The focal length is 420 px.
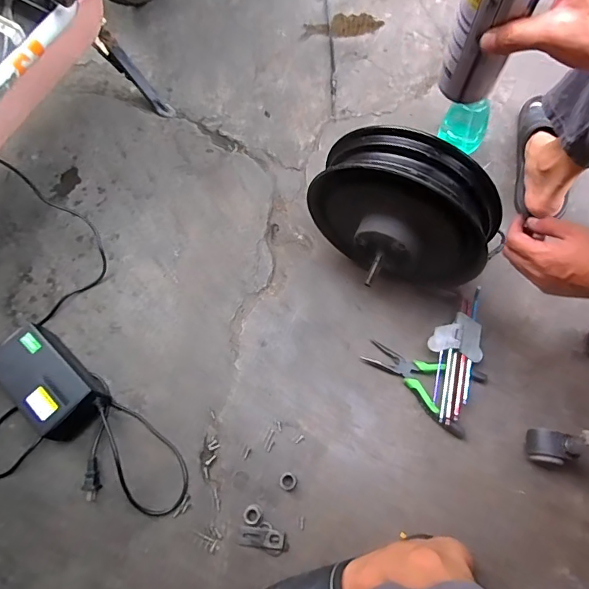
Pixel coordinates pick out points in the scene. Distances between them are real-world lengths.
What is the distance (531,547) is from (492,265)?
41.5 cm

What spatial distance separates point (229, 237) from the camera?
75.6 centimetres

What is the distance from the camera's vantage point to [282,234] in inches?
30.04

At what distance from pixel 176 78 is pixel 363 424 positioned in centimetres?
77.4

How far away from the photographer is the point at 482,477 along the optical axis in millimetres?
586

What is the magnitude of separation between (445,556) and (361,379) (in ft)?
0.830

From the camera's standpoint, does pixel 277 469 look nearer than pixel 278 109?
Yes

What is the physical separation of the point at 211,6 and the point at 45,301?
73.1 cm

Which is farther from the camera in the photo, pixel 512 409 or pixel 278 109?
pixel 278 109

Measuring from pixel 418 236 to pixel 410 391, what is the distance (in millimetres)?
246

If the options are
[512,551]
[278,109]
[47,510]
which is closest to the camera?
[512,551]

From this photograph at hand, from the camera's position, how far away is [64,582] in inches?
23.16

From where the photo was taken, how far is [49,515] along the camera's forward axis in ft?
2.000

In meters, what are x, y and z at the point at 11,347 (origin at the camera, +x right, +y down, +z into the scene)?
(-0.399, 0.076, 0.647)

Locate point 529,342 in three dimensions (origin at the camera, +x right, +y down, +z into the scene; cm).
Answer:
(38.5, 8.0, 65.5)

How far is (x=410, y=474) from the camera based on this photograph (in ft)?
1.957

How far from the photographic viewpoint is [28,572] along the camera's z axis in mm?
588

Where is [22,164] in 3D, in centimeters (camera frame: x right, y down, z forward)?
(-49.9, -24.1, 83.9)

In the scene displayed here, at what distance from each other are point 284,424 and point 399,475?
183 millimetres

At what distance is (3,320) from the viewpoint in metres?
0.724

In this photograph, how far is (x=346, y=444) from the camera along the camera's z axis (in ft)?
2.016

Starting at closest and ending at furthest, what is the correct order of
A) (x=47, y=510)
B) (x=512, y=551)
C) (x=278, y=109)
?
(x=512, y=551)
(x=47, y=510)
(x=278, y=109)

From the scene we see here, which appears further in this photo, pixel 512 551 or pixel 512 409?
pixel 512 409
